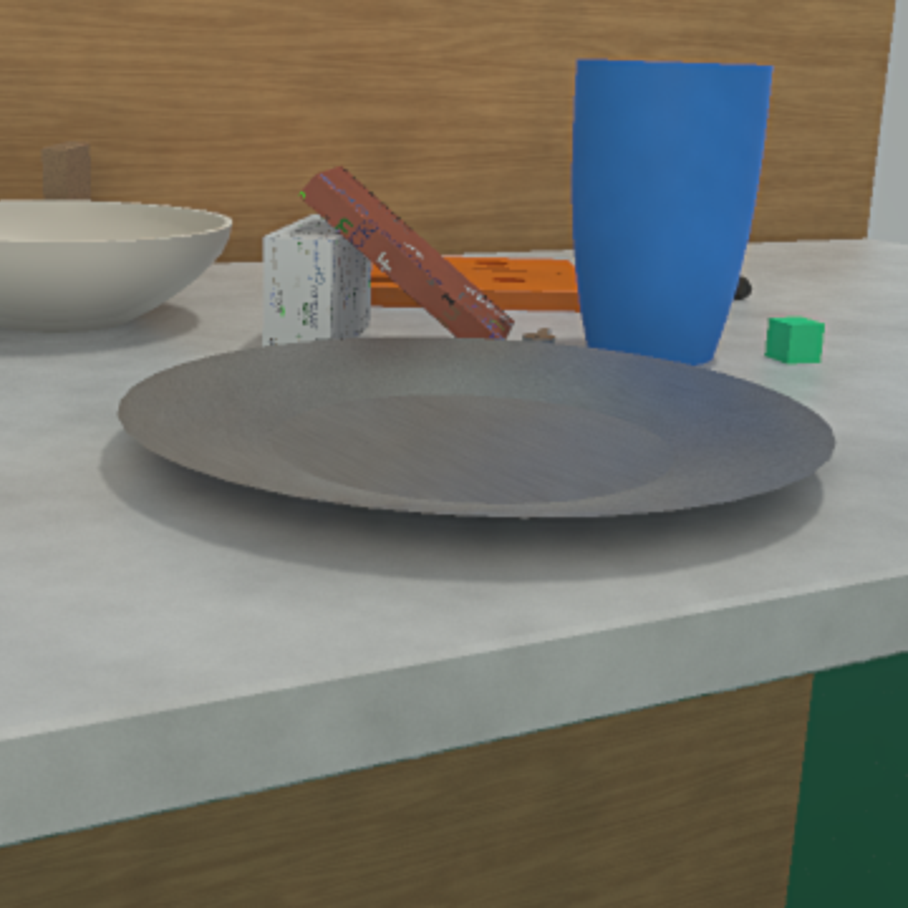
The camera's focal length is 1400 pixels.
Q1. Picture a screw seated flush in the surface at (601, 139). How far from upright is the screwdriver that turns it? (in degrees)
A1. Around 89 deg

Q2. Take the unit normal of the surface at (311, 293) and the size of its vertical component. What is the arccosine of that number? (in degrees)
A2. Around 90 deg

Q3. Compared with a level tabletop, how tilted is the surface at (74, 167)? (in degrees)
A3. Around 90 deg

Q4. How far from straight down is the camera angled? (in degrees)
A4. Around 74 deg

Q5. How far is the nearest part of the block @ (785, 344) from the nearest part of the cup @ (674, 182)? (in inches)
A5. Around 0.9 inches

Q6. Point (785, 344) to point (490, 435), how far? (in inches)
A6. Around 9.5 inches

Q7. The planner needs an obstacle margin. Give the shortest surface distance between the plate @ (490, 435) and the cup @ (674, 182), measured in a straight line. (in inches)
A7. Around 2.1 inches

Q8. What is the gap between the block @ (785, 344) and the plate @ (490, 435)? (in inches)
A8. Around 4.7 inches

